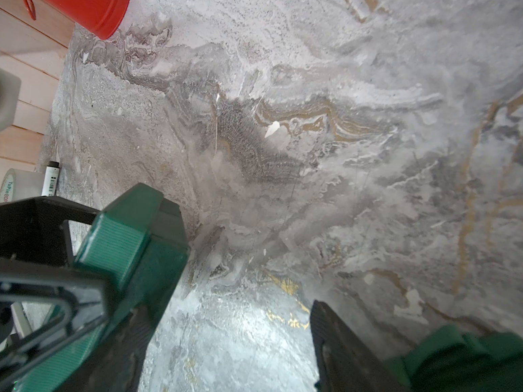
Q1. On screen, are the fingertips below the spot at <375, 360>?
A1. no

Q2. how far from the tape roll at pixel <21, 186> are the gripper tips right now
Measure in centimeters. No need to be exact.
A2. 43

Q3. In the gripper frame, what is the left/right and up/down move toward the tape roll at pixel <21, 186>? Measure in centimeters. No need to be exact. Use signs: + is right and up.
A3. [-34, -7]

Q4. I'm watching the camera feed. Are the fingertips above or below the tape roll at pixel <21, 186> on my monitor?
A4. below

